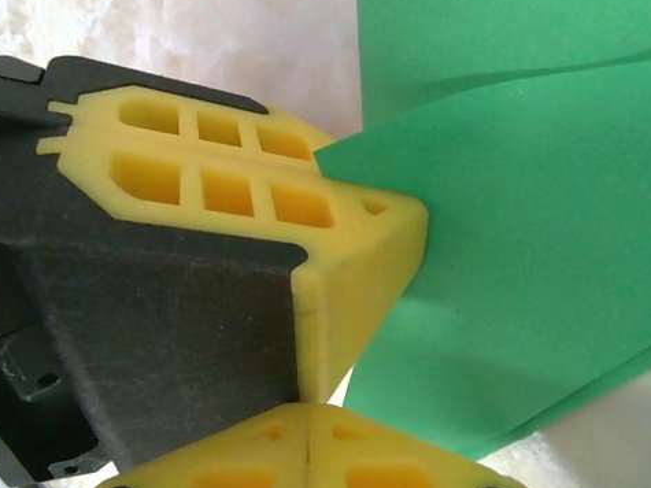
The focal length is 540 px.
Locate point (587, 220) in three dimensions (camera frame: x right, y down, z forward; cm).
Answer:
(3.8, -0.4, 8.0)

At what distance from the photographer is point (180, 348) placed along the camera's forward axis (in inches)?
2.95

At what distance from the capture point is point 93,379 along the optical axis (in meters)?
0.077

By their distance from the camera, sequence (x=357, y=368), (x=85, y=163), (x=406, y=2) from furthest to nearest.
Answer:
(x=357, y=368), (x=406, y=2), (x=85, y=163)

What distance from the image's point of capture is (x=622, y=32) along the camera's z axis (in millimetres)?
74

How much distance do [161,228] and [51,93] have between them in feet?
0.106

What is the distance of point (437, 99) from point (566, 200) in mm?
29

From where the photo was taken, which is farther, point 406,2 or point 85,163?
point 406,2

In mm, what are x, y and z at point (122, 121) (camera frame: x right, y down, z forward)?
(-32, -20, 84)

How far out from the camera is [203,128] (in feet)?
0.300

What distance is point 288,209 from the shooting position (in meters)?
0.085

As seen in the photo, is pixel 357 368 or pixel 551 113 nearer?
pixel 551 113

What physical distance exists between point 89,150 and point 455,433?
8.1cm

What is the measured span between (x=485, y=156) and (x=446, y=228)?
1.5cm

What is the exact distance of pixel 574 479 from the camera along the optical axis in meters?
0.089

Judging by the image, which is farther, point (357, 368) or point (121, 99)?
point (357, 368)

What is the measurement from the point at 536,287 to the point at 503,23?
1.68 inches

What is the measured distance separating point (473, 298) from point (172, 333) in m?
0.052

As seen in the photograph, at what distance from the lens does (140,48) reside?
18.2cm

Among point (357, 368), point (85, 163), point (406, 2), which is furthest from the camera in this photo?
point (357, 368)

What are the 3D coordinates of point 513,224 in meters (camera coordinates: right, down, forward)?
(0.030, -0.003, 0.087)

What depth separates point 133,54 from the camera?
18.6 centimetres

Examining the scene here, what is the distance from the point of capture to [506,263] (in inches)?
3.52
